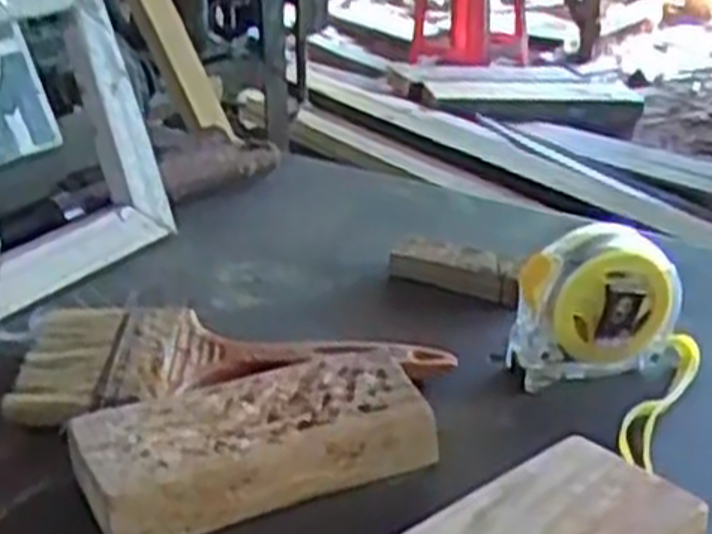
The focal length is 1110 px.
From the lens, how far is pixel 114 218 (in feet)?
1.976

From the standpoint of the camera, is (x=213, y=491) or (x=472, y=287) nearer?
(x=213, y=491)

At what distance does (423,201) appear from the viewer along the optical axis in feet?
2.296

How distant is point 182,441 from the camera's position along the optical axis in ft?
1.342

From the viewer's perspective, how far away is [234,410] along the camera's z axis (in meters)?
0.429

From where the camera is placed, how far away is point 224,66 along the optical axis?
225.9cm

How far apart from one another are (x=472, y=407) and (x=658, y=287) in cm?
9.6

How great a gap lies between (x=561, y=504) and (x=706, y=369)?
15.4 centimetres

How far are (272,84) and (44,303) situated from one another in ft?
5.913

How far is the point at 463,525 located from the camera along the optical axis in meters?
0.360

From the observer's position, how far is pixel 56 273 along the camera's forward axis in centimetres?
56.3

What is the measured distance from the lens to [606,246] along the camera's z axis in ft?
1.525

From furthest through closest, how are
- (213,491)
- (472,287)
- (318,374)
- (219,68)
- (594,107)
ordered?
1. (594,107)
2. (219,68)
3. (472,287)
4. (318,374)
5. (213,491)

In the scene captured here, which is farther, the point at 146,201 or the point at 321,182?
the point at 321,182

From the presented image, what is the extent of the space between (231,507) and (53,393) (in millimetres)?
110

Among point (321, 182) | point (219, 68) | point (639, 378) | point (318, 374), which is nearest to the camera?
point (318, 374)

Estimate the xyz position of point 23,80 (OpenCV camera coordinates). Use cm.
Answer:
(-22.6, -12.7, 75.6)

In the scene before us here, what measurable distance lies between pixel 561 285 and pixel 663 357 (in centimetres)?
6.3

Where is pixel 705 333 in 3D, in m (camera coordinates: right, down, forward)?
(0.162, 0.031, 0.515)

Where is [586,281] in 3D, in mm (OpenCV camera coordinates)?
(97, 6, 468)

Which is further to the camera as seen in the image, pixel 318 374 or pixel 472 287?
pixel 472 287

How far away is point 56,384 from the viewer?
1.561 feet

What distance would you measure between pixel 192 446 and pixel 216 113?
101.1 cm
